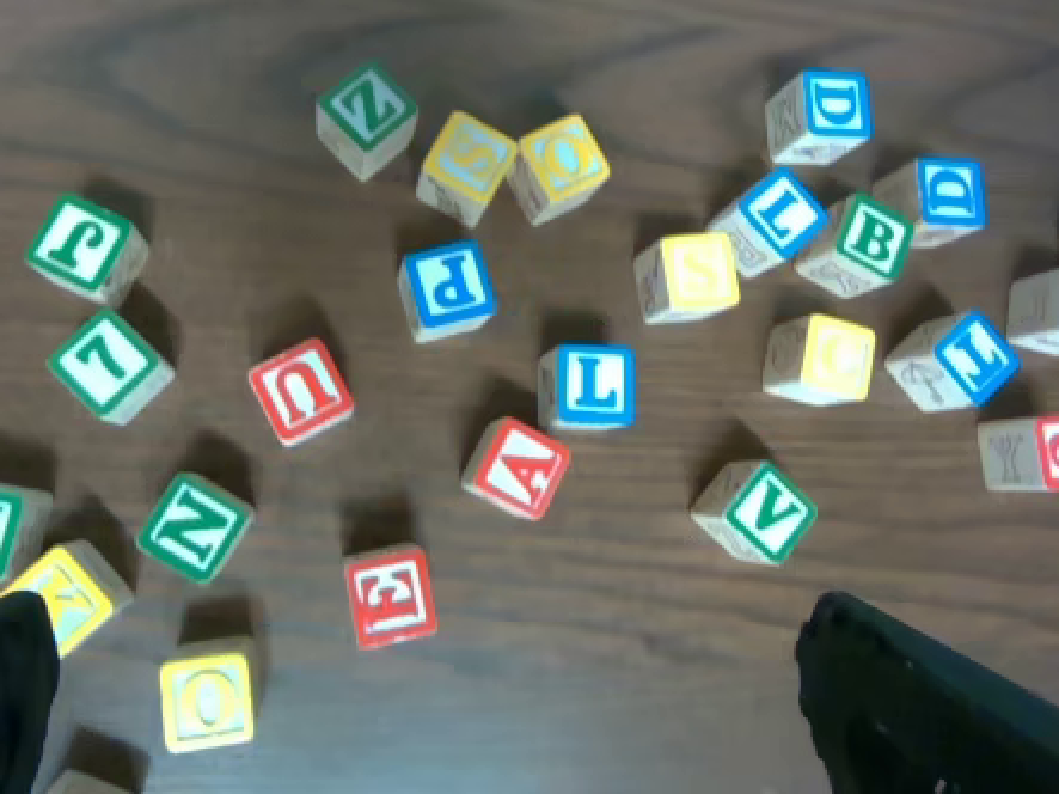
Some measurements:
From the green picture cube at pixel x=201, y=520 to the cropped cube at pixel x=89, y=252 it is 10.6 centimeters.
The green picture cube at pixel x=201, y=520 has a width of 3.0 centimeters.
